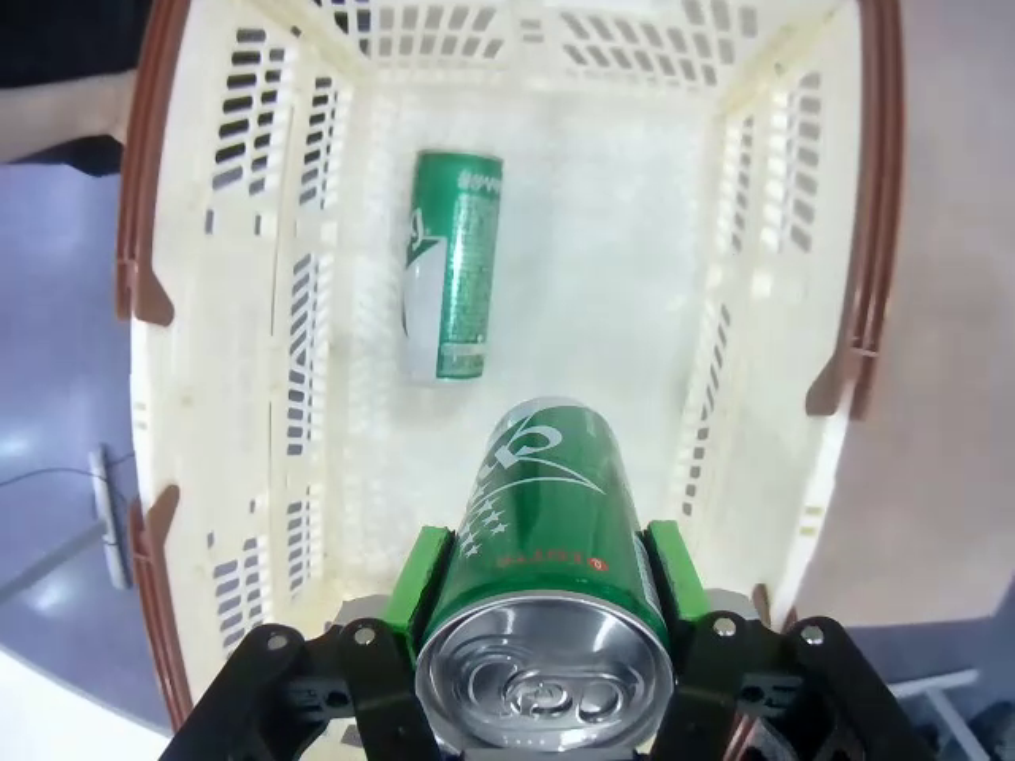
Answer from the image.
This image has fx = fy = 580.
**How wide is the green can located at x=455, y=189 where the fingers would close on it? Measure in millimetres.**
48

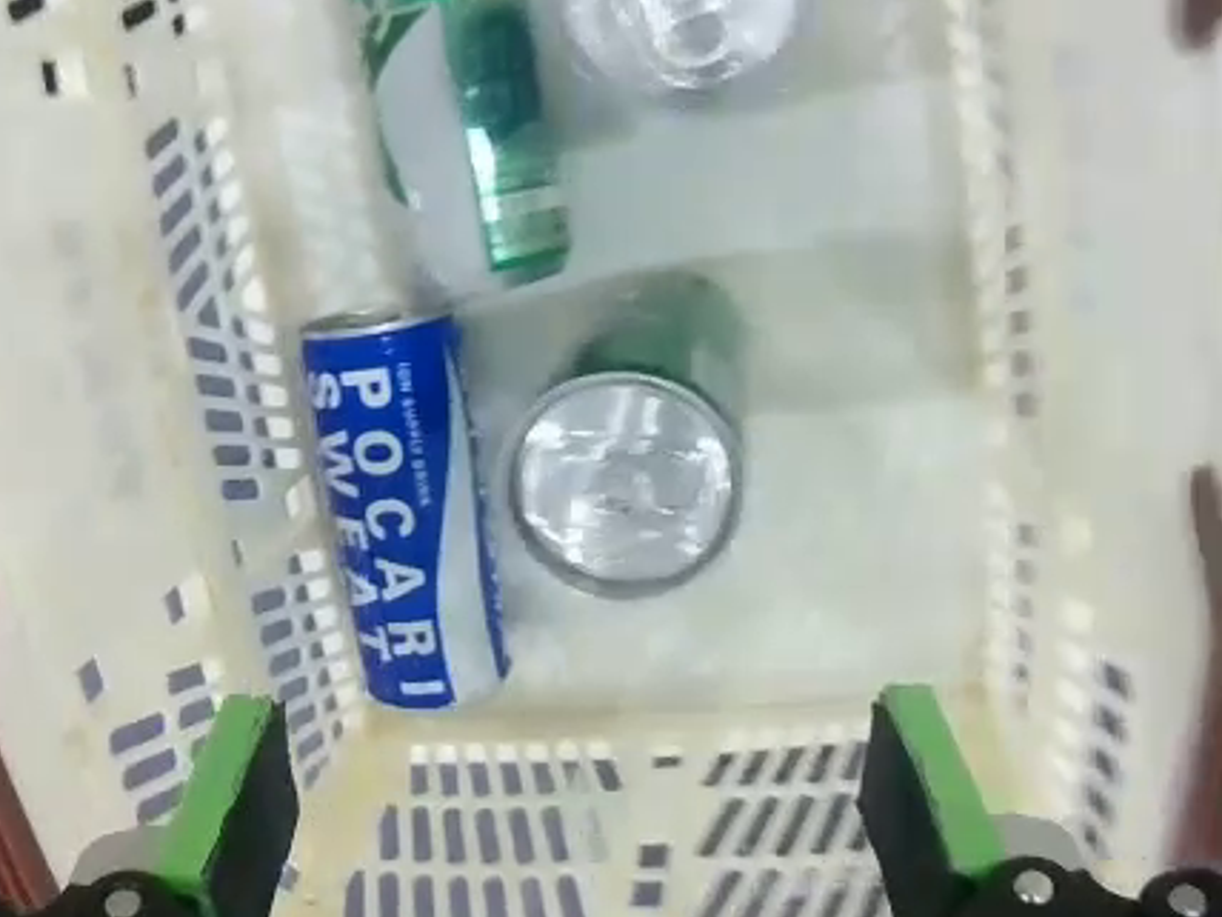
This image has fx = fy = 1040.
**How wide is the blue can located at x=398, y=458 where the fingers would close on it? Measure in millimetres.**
47

